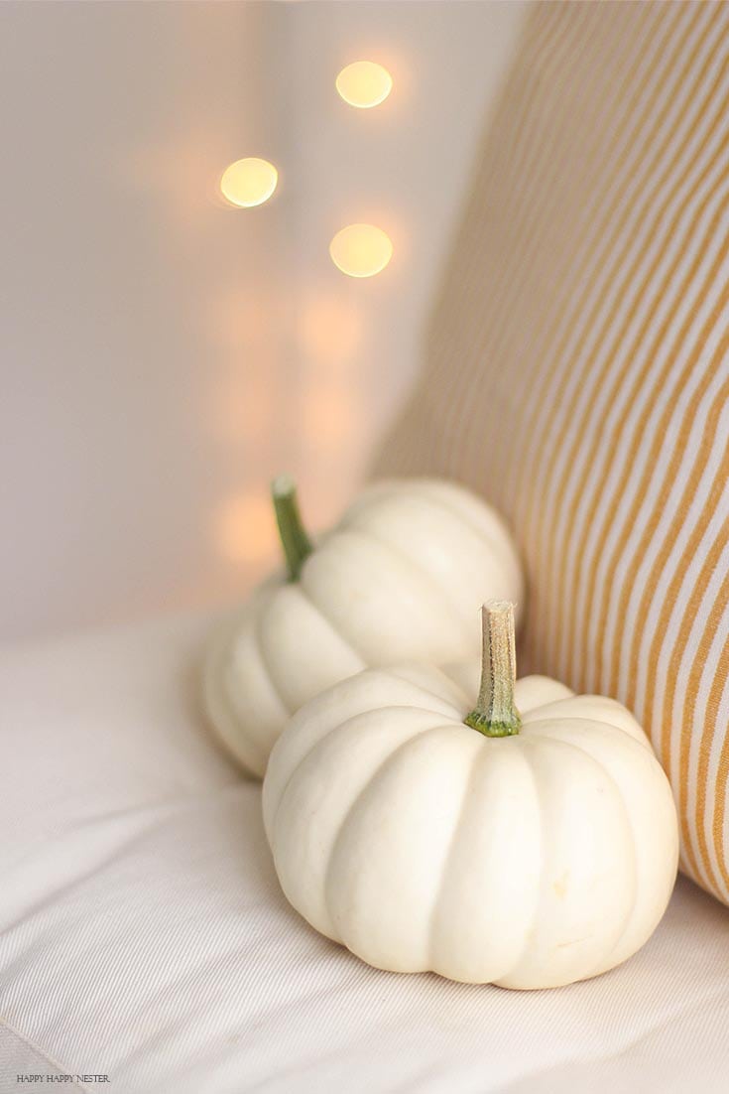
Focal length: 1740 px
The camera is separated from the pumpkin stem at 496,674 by 39 centimetres.
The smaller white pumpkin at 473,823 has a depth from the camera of 37 centimetres.
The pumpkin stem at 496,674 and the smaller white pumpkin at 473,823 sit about 4 centimetres from each other.
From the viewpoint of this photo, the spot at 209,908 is 40 centimetres away.
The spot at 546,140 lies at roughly 51 centimetres from the camera.
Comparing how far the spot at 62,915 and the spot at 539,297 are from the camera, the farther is the spot at 539,297.
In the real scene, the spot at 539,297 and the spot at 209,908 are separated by 20 centimetres, point to point.
